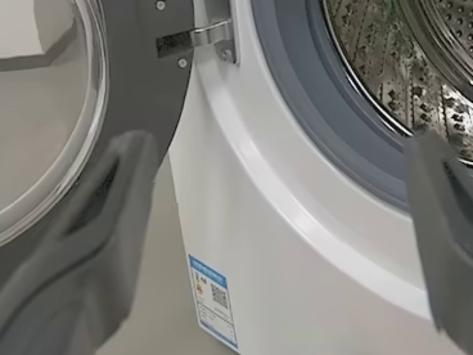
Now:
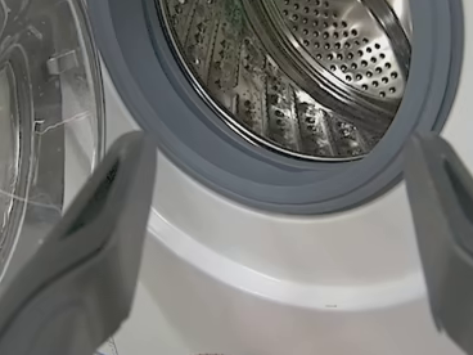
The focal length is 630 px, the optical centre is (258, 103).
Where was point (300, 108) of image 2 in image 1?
[446, 104]
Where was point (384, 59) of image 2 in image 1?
out of view
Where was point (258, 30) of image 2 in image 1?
[408, 15]
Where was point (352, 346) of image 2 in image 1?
out of view
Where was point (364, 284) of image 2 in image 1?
out of view
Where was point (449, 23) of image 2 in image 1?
out of view
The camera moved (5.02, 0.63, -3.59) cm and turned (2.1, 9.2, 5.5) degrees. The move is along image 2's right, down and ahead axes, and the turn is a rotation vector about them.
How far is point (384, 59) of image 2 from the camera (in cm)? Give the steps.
Match in image 1: out of view, so can't triangulate
Depth ≈ 80.3 cm
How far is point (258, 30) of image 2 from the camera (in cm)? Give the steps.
Match in image 1: (408, 15)
Lens distortion: small
With the camera's turn undone = (408, 15) rotated by (-2.1, -9.2, -5.5) degrees = (296, 31)
Shift in x = 296 − 258 = 38 px
Pixels from centre = 296 − 258 = 38 px
Depth = (focal length × move right − pixels from centre × move ahead) / shift = (630 × 5.02 − 38 × (-3.59)) / 38 = (3162.6 − (-136.42)) / 38 = 3299.02 / 38 = 86.8 cm
